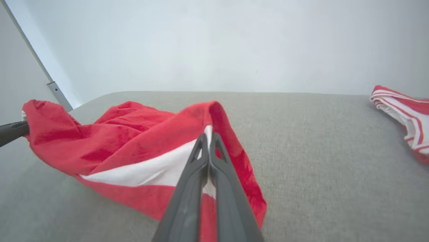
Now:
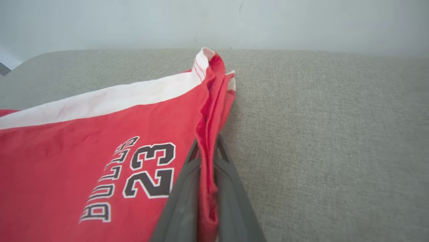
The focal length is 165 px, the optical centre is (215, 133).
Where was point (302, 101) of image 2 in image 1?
[291, 105]
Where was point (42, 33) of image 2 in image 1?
[113, 76]
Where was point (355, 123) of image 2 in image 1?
[316, 111]
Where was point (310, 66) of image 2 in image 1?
[295, 95]
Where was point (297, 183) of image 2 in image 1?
[290, 126]
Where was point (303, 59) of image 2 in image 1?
[291, 93]
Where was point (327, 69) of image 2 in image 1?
[304, 96]
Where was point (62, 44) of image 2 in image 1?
[125, 86]
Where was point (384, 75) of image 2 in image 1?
[331, 98]
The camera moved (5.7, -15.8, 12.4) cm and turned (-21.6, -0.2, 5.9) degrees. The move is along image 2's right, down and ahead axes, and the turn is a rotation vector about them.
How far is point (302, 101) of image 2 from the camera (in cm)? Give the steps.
Match in image 1: (291, 105)
Lens distortion: small
Without the rotation = (291, 105) rotated by (21.6, 0.2, -5.9) degrees = (297, 23)
Parallax in y = 23 − 101 = -78 px
Pixels from centre = 23 − 133 = -110 px
Depth = (focal length × move down − pixels from centre × move ahead) / parallax = (165 × (-15.8) − (-110) × 12.4) / (-78) = (-2607 − (-1364)) / (-78) = -1243 / (-78) = 15.9 cm
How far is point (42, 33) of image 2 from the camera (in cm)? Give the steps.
Match in image 1: (113, 76)
Lens distortion: too large to triangulate
Depth by eye ≈ 53.5 cm
